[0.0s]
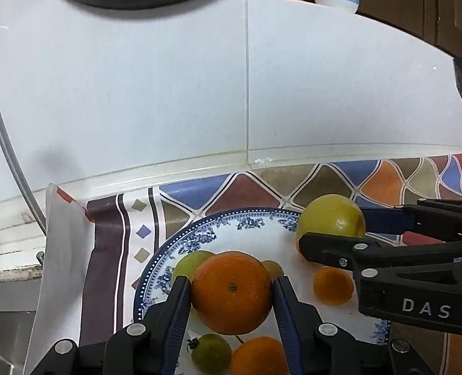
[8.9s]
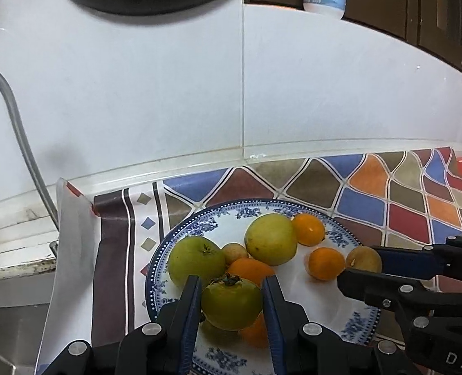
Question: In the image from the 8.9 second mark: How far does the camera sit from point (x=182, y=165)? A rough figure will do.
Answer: 31 centimeters from the camera.

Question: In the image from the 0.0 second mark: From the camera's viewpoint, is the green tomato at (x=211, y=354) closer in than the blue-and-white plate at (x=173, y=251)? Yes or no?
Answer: Yes.

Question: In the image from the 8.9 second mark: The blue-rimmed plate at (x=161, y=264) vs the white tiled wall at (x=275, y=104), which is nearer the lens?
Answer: Looks like the blue-rimmed plate.

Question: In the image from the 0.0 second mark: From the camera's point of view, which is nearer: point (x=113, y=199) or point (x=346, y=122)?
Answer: I'd say point (x=113, y=199).

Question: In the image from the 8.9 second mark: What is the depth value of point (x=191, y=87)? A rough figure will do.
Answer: Around 27 centimeters.

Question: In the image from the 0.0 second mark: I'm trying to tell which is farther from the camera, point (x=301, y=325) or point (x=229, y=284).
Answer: Point (x=229, y=284), it's more distant.

